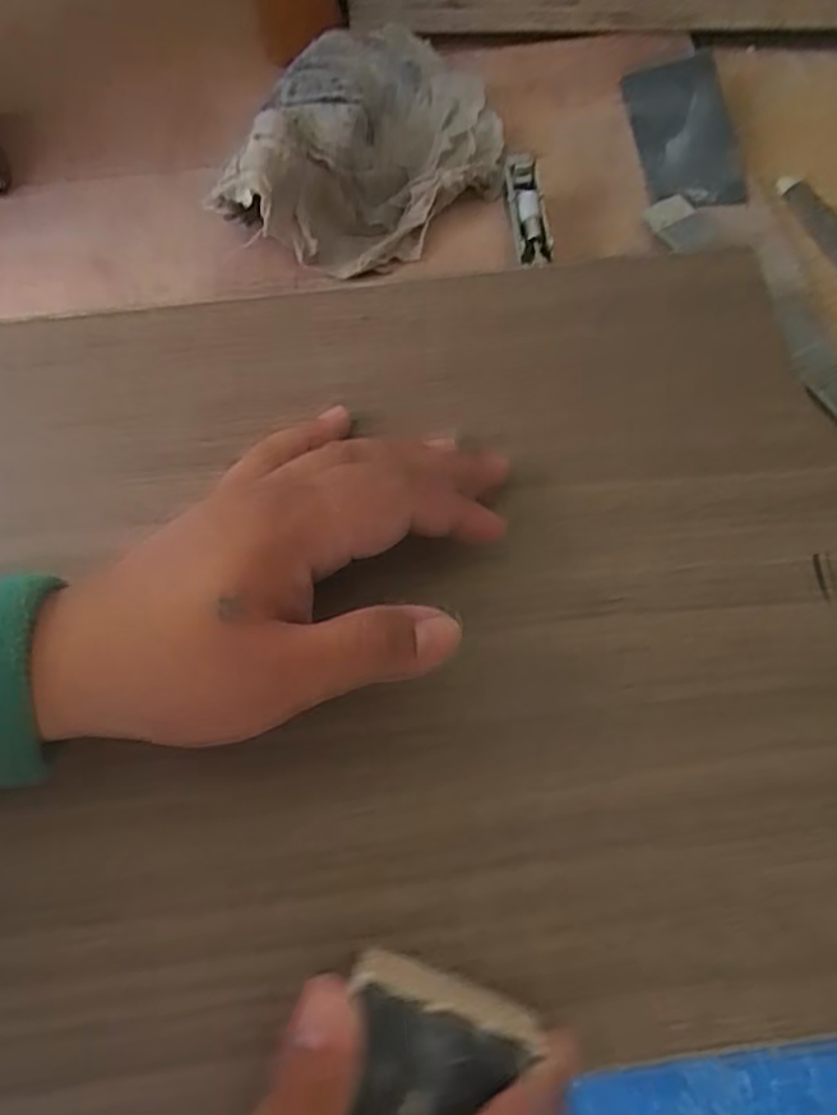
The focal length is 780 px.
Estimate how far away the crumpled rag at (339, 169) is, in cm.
39.9
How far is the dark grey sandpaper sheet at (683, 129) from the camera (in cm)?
43.6
